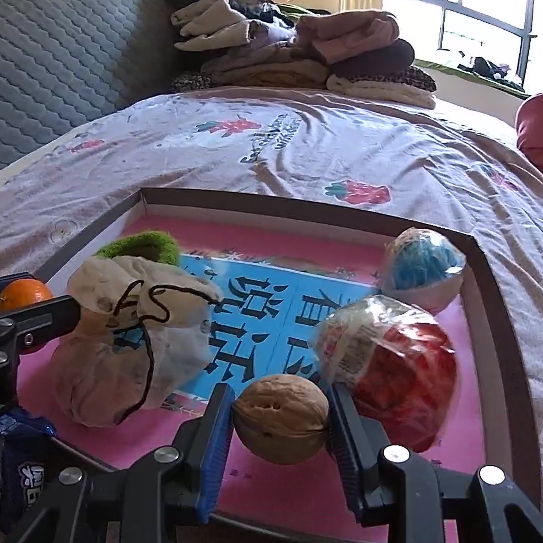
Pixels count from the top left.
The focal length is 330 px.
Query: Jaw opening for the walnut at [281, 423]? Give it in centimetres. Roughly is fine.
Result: 3
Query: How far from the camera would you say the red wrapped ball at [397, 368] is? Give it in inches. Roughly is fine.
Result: 4
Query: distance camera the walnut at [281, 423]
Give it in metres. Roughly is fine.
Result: 0.10
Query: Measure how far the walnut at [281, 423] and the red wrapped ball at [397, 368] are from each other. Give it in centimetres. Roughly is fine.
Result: 5
